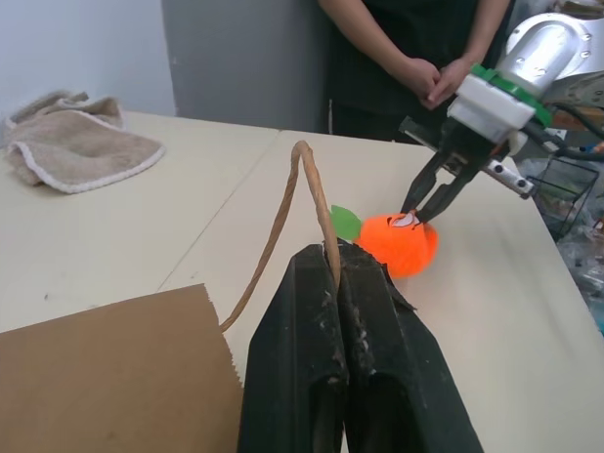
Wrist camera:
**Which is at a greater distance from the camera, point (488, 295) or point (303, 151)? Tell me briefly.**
Probably point (488, 295).

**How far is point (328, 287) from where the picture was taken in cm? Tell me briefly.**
About 6.9 centimetres from the camera.

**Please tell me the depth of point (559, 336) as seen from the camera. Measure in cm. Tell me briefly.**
Maybe 32.2 centimetres.

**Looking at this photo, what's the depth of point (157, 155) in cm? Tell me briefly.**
56.1 centimetres from the camera.

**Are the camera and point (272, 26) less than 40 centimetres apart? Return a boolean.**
false

